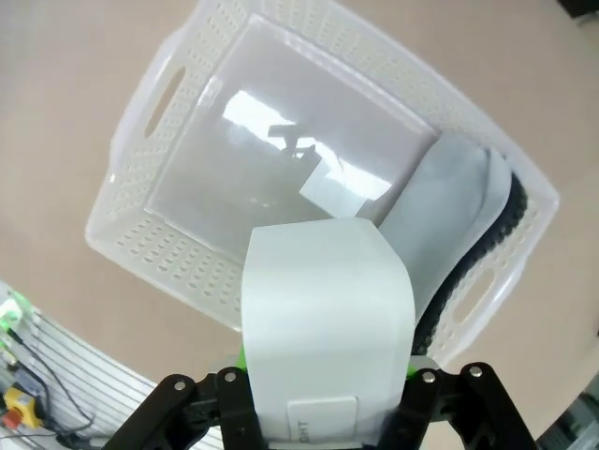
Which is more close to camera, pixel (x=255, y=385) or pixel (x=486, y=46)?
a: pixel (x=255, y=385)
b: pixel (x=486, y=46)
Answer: a
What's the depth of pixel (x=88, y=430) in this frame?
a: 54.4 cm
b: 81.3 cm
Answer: a
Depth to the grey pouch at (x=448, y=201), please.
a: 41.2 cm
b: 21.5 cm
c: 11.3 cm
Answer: b
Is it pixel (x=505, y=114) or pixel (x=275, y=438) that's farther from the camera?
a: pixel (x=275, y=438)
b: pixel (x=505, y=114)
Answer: b
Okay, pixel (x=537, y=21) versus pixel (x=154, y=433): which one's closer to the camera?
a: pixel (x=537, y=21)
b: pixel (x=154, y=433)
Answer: b
